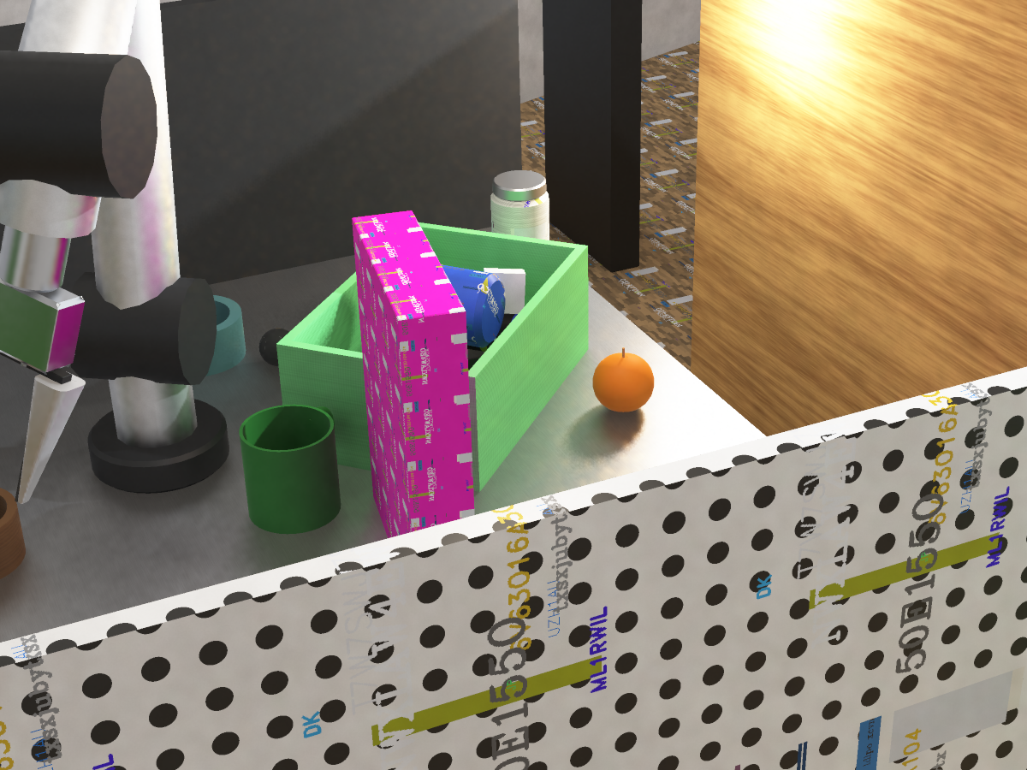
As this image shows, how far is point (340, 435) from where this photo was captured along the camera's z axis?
1.61 metres

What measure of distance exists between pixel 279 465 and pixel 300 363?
0.13 meters

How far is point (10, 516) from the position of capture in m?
1.47

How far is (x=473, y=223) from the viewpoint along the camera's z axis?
2099 mm

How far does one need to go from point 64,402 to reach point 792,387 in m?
1.10

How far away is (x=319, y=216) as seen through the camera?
6.587 feet

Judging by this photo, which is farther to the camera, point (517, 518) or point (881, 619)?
point (881, 619)

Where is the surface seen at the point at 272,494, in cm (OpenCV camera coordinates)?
(-21.2, 9.6, 150.7)

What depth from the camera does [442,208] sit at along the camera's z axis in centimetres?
207.2

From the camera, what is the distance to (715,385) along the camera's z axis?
7.593ft

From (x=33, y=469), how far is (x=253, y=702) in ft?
1.45

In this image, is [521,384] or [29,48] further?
[521,384]

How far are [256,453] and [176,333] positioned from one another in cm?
13.2

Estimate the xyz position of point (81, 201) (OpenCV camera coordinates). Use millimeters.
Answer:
(-302, -128, 1197)

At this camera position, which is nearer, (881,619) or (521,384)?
(881,619)

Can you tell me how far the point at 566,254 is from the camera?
176.6cm

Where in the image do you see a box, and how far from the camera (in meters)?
(412, 376), 1.296 meters

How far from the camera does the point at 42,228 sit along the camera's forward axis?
1.19 m
